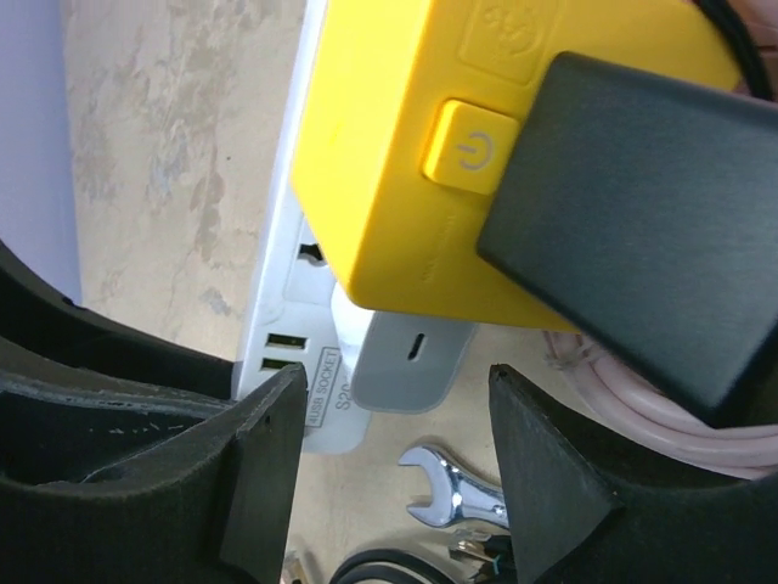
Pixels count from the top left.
How far is it from the fingertips to the yellow cube socket at (428,69) in inches? Don't use digits. Answer: Four inches
